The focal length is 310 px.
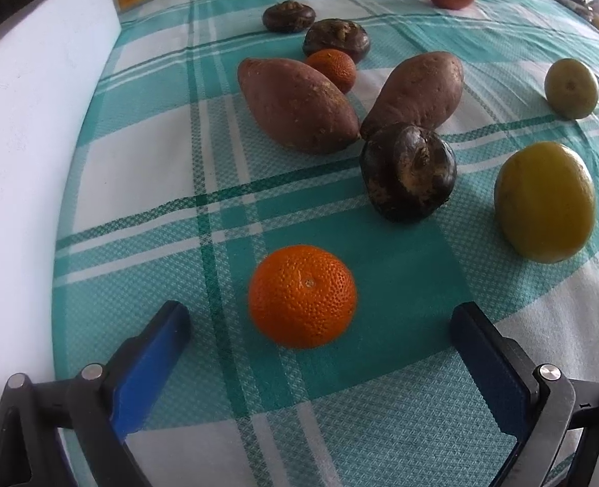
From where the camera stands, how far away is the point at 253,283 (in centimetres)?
9.8

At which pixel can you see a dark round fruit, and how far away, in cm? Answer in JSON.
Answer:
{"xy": [407, 171], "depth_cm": 11.4}

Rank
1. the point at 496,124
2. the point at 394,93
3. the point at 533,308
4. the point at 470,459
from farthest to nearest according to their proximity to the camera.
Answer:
1. the point at 496,124
2. the point at 394,93
3. the point at 533,308
4. the point at 470,459

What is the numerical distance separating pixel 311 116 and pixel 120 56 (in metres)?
0.25

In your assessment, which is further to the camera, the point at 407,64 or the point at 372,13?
the point at 372,13

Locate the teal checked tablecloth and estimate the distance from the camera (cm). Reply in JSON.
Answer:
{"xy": [160, 164], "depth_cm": 15.5}

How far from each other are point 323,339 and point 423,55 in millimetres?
148

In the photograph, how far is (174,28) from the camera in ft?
0.83

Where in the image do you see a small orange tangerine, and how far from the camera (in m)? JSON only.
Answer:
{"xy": [302, 296], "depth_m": 0.092}

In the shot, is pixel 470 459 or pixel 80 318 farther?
pixel 80 318

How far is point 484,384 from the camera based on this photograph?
80mm

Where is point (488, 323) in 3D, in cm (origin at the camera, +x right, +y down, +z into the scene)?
(6.1, 2.8, 8.8)

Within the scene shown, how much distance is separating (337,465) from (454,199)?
4.78 inches

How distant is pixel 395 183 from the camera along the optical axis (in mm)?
114

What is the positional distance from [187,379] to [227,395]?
0.02 m

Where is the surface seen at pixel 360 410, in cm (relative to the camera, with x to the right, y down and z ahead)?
(2.0, 5.8, 9.6)

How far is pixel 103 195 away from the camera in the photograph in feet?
0.48

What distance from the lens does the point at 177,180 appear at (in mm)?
148

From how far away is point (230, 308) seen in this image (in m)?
0.12

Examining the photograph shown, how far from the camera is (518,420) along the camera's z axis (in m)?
0.06
